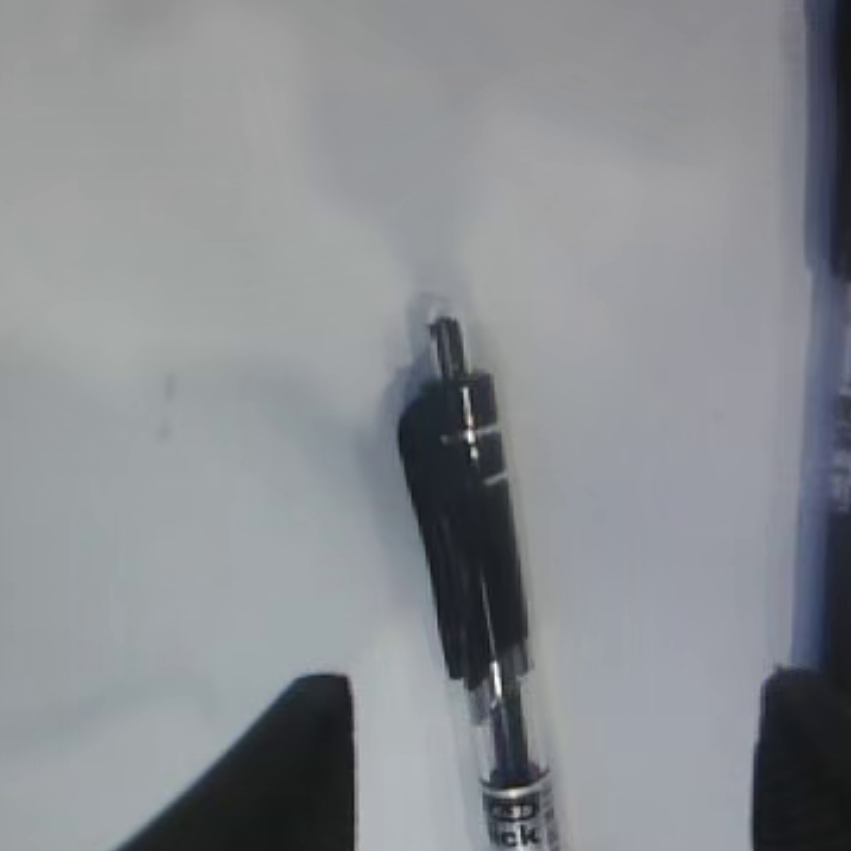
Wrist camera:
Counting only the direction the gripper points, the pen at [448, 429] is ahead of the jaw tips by 6 cm.
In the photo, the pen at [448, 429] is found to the left of the gripper.
